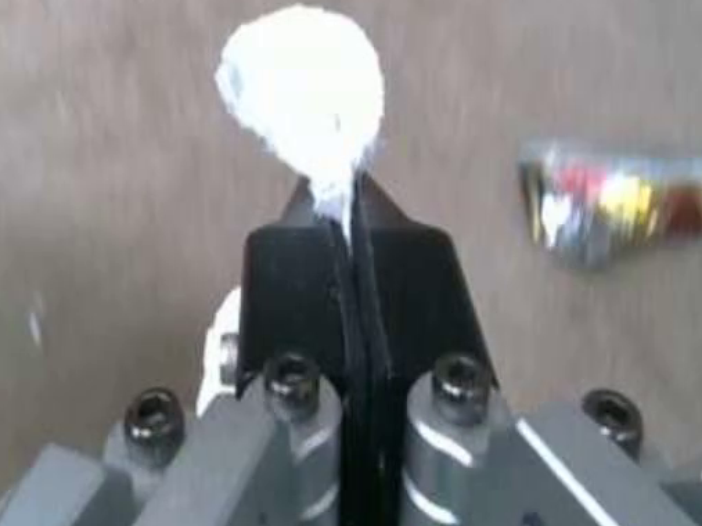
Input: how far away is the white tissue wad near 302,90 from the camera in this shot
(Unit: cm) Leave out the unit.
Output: 13.9
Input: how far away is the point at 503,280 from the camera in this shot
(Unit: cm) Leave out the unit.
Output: 41.9
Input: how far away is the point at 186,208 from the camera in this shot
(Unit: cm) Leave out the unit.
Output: 42.8
